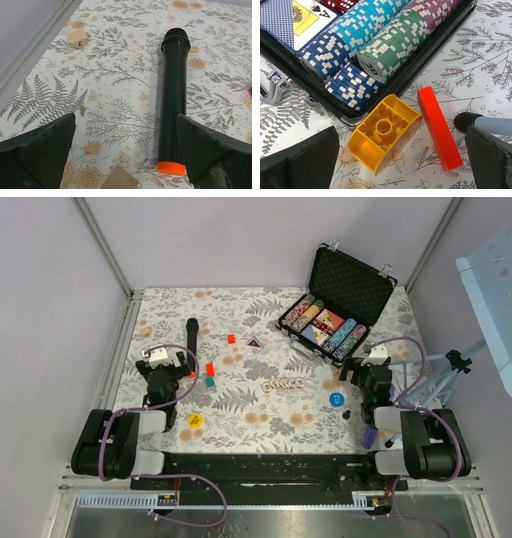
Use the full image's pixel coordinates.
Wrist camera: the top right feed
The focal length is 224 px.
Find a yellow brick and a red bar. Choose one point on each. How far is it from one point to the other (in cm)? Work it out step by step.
Yellow brick: pixel (385, 131), depth ~ 18.6 cm
Red bar: pixel (439, 127), depth ~ 19.1 cm
Difference across the image ~ 4.6 cm
Depth difference = 19.1 - 18.6 = 0.5 cm
Total distance = sqrt(difference across the image**2 + depth difference**2) = sqrt(4.6**2 + 0.5**2) = 4.6 cm
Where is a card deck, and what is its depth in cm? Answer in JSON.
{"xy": [293, 16], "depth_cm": 24.6}
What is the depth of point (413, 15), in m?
0.213
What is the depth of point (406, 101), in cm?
22.9
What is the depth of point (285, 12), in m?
0.248
